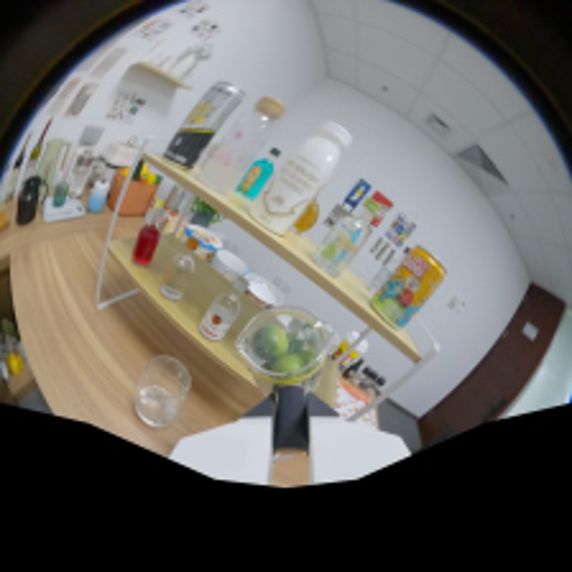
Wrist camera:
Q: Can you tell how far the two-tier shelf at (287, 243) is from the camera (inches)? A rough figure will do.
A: Roughly 10 in.
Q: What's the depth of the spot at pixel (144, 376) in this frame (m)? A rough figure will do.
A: Roughly 0.21 m.
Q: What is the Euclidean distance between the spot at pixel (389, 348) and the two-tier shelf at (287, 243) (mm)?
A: Roughly 2255 mm.
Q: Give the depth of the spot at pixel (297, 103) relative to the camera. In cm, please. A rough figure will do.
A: Roughly 161 cm.
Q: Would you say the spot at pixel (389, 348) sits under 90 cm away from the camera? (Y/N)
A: N.
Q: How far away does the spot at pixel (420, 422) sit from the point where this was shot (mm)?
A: Roughly 2134 mm.
